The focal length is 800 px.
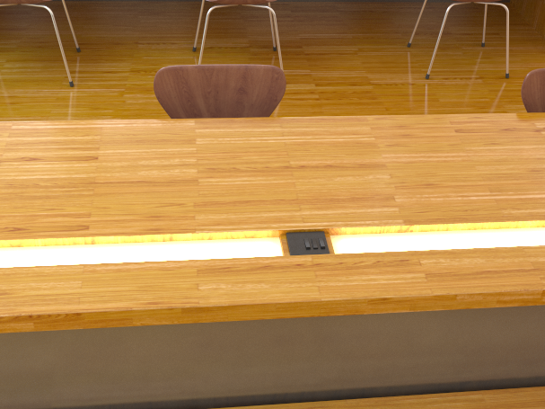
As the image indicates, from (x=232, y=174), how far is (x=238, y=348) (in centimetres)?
48

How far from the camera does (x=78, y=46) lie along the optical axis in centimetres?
388

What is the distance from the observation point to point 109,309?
64.0 inches

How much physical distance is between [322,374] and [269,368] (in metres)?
0.13

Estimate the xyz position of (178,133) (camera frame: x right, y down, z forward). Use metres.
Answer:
(-0.26, -0.19, 2.18)

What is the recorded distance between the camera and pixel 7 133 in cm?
214

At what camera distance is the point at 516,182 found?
6.76 feet

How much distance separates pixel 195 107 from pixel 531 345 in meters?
1.16

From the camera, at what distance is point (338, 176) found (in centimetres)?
204

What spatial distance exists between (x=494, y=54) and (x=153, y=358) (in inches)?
117

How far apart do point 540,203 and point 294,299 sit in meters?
0.73

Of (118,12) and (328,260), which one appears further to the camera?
(118,12)

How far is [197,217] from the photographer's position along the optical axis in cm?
188

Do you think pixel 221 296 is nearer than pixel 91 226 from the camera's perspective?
Yes

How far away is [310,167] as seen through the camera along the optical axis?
207 centimetres

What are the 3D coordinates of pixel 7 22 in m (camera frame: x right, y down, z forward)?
(-1.38, -0.95, 4.15)

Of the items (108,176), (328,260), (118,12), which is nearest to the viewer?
(328,260)

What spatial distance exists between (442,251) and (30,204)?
97cm

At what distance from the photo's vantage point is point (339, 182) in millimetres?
2025

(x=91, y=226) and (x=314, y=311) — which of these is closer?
(x=314, y=311)

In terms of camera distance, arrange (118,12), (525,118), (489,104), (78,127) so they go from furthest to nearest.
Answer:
(118,12)
(489,104)
(525,118)
(78,127)

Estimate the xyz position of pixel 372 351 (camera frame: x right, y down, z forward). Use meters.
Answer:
(0.22, 0.33, 1.80)

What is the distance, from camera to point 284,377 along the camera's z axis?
1.82 m
